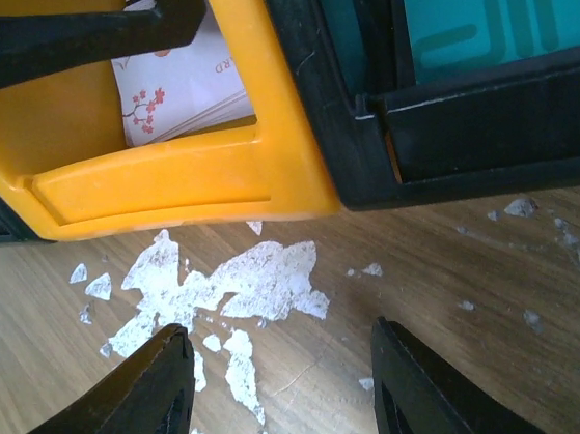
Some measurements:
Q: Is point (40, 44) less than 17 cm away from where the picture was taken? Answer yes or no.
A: Yes.
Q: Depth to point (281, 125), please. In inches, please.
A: Roughly 3.5 in.
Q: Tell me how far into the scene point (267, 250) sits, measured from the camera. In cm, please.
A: The camera is 14.5 cm from point (267, 250).
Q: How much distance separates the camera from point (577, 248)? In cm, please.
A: Point (577, 248) sits about 10.3 cm away.
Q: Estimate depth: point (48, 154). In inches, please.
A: About 5.7 in.
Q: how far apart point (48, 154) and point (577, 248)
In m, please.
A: Looks like 0.169 m.
